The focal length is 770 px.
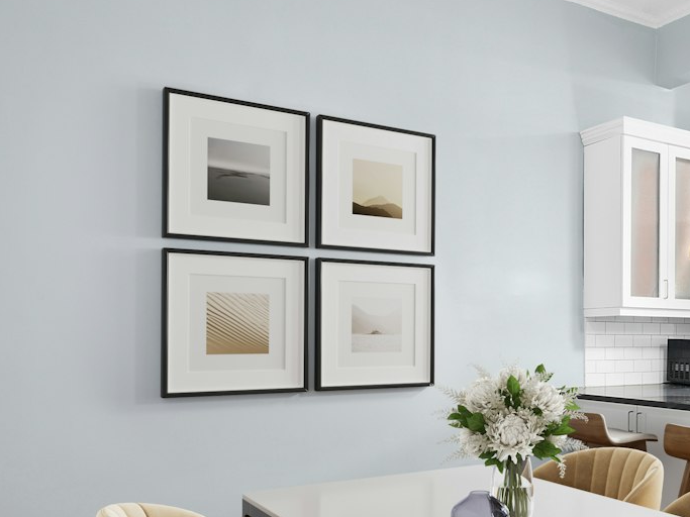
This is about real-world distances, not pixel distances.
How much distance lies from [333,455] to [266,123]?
150cm

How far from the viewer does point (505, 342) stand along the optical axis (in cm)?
398

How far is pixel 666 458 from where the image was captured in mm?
3495

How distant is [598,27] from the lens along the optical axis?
4.50m

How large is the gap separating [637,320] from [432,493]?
2624 millimetres

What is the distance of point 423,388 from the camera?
3.78 metres

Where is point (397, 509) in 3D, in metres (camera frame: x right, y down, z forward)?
(0.15, 0.70, 2.10)

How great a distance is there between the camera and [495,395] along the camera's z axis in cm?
171

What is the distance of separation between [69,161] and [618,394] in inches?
108

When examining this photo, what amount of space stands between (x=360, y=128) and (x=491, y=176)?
30.6 inches

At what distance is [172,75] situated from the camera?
3450 mm

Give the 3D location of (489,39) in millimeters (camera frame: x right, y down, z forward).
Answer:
(783, -1146, 4150)

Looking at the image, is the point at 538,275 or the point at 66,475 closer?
the point at 66,475

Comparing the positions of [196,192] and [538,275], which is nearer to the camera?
[196,192]

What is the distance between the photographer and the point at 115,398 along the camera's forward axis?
3236 millimetres

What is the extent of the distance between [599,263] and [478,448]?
2725mm

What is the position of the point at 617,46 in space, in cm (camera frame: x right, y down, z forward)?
(164, -127, 455)

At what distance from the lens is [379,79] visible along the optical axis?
151 inches

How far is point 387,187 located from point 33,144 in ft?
4.66

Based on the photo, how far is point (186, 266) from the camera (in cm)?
334
